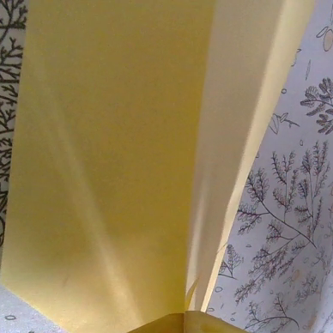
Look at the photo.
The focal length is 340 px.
[INFO] end effector centering move for the paper plane at x=117, y=155 (millimeters; count right and down as positive): (-17, -47)
[INFO] the paper plane at x=117, y=155 distance along gripper axis (millimeters): 11
